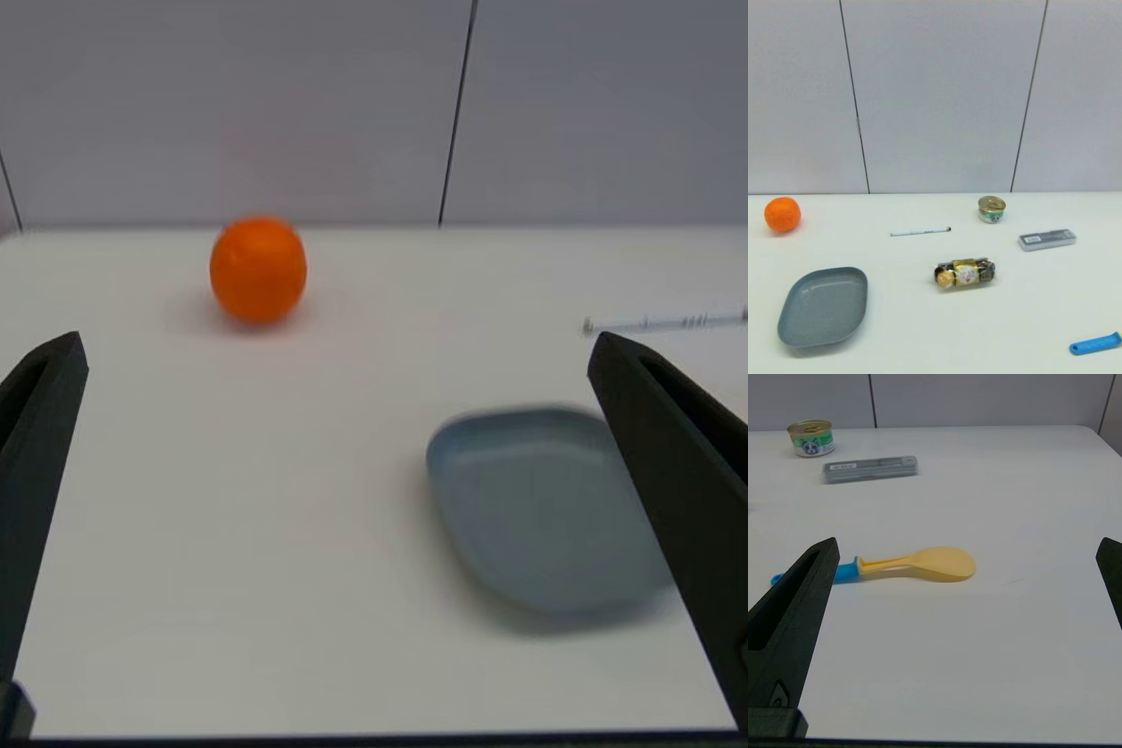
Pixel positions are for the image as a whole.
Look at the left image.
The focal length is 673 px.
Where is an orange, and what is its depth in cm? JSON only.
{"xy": [257, 270], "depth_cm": 48.1}
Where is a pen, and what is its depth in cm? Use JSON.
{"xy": [667, 322], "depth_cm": 52.0}
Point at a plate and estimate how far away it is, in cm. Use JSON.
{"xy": [542, 508], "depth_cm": 38.2}
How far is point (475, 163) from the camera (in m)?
0.600
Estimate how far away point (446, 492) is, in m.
0.384
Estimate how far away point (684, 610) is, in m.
0.339
